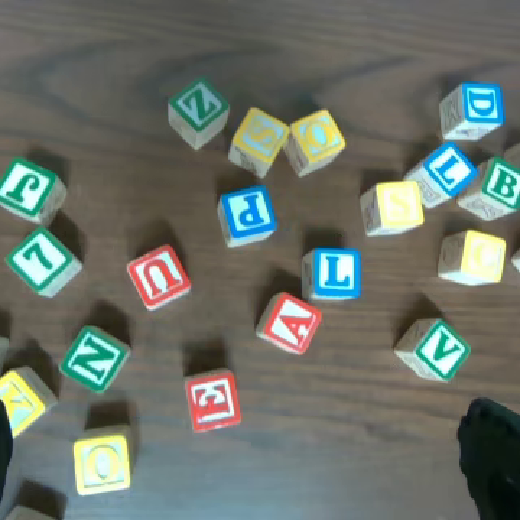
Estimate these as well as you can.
Toward the green picture cube at (98,354), the cropped cube at (31,192) must move in the image in this vertical direction: down.
To sit at the horizontal centre of the frame, the green picture cube at (98,354) should move right.
